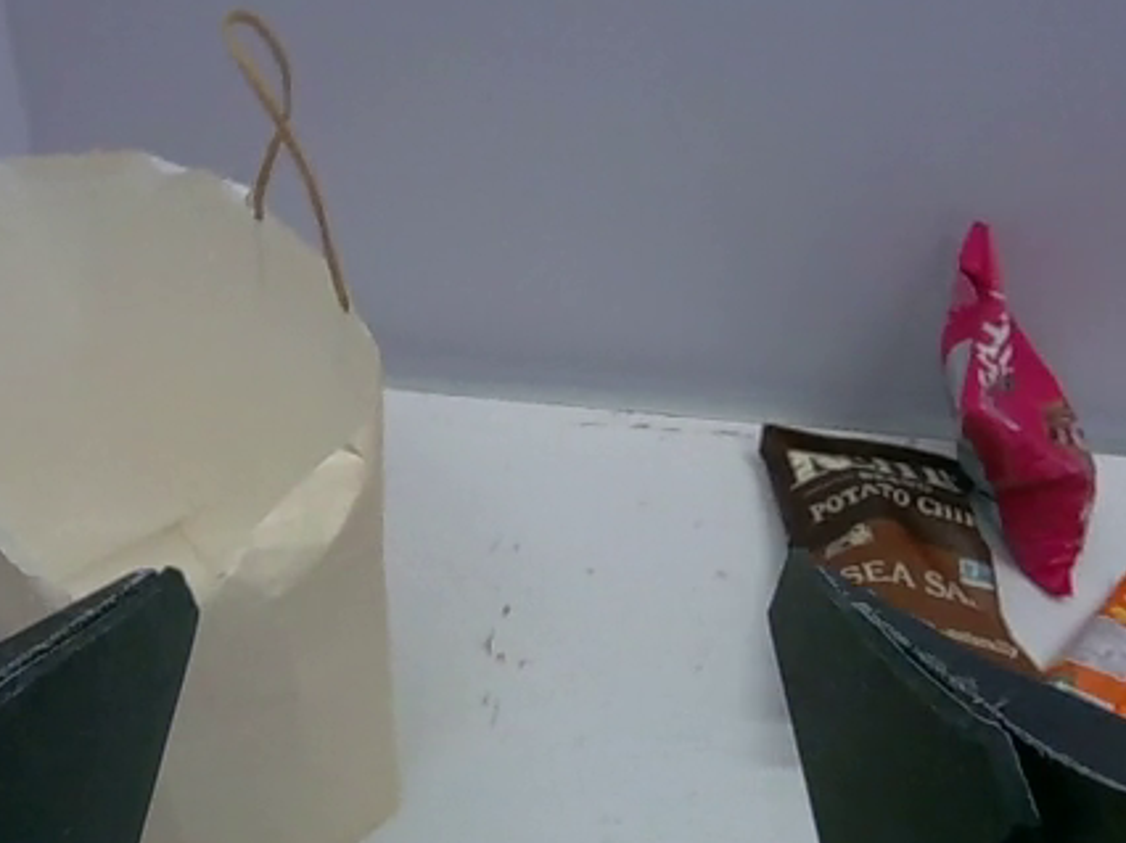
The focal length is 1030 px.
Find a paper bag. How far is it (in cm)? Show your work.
Location: (117, 373)
Endpoints: (32, 160), (377, 824)
Size in the image = √((377 - 32)² + (824 - 160)²) = 748 px
Real size ≈ 38.5 cm
Depth = focal length × real size / size in the image = 1030 × 38.5 / 748 = 53.0 cm
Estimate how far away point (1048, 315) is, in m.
0.826
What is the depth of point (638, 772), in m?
0.638
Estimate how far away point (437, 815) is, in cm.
60.4
